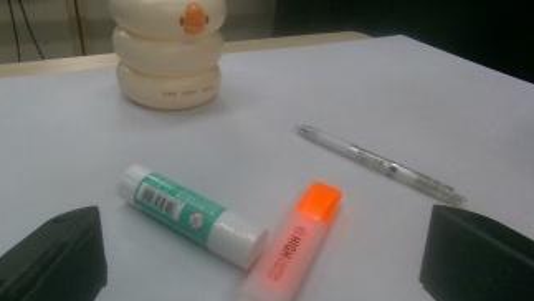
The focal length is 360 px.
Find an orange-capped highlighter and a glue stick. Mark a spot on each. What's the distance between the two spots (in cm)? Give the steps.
Orange-capped highlighter: pixel (270, 285), depth ≈ 18.5 cm
Glue stick: pixel (207, 222), depth ≈ 20.4 cm
Difference in the image plane ≈ 4.6 cm
Depth difference = 20.4 − 18.5 = 1.9 cm
Straight-line distance = √(difference in the image plane² + depth difference²) = √(4.6² + 1.9²) = 5.0 cm
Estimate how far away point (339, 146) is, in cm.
31.0
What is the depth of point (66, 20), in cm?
132.3
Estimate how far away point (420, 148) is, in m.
0.335
